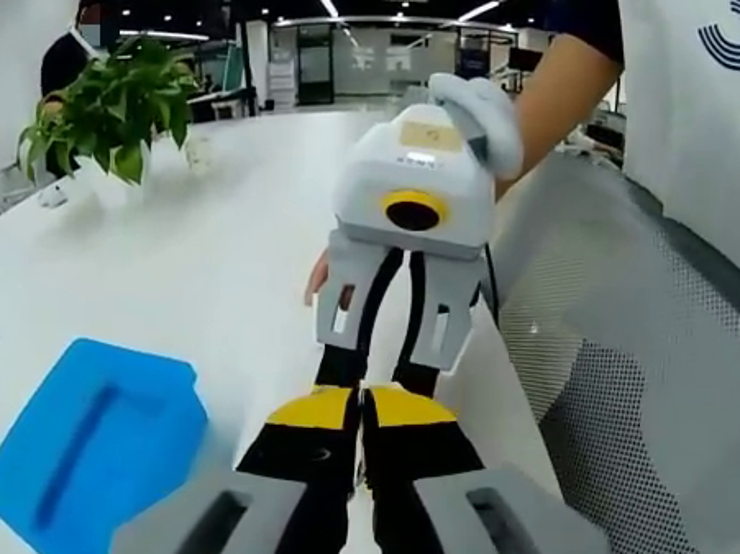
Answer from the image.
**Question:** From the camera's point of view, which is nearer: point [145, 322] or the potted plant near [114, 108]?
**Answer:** point [145, 322]

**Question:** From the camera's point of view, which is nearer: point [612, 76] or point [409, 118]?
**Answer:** point [409, 118]

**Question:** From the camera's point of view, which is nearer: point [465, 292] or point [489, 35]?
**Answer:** point [465, 292]

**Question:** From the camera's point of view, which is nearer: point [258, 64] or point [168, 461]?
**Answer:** point [168, 461]

